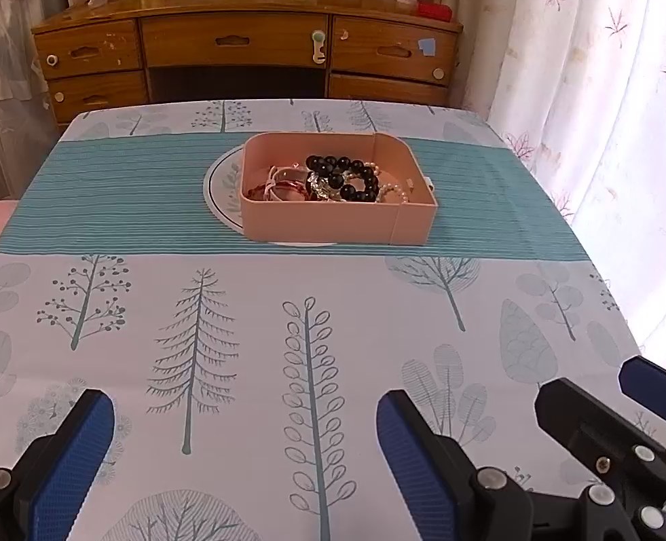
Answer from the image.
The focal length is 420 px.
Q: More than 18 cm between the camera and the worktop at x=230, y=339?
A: yep
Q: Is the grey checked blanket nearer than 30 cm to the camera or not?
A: I can't tell, because I don't see any grey checked blanket.
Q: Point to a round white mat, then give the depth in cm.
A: x=220, y=187, 43.2 cm
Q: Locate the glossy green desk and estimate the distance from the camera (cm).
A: I can't tell, because I don't see any glossy green desk.
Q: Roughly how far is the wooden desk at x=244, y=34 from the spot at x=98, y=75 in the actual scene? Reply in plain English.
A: roughly 43.6 cm
